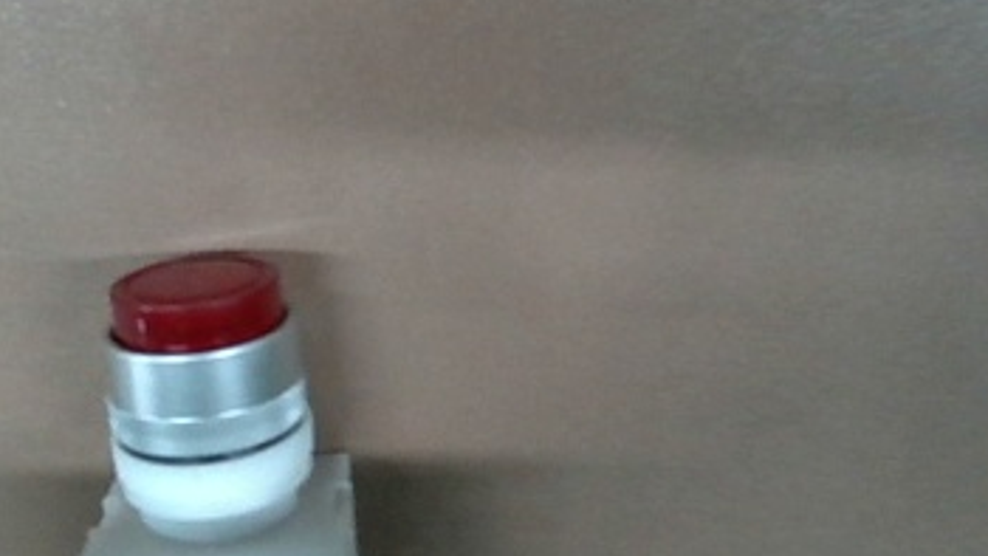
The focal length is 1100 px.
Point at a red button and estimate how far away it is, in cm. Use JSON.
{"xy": [201, 303], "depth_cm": 14.2}
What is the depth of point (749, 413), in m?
0.170
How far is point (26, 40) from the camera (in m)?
0.156
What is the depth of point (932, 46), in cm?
15.6
